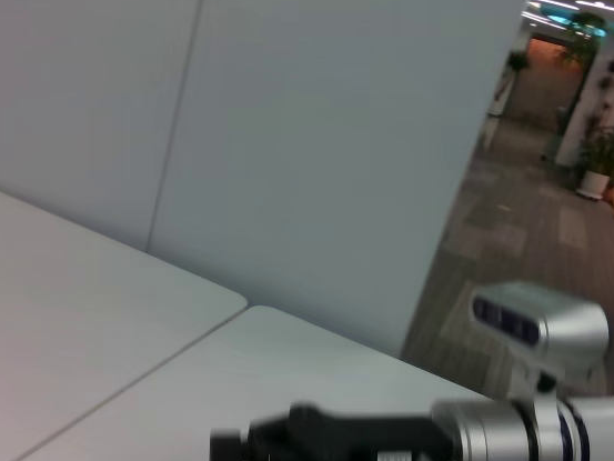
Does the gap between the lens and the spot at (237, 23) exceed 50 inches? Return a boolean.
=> false
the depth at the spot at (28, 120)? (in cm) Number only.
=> 98.7
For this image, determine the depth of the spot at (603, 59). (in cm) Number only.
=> 549.2
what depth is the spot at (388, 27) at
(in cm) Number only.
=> 78.7
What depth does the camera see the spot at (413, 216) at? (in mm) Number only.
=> 821
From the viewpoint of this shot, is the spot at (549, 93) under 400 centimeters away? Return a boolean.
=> false
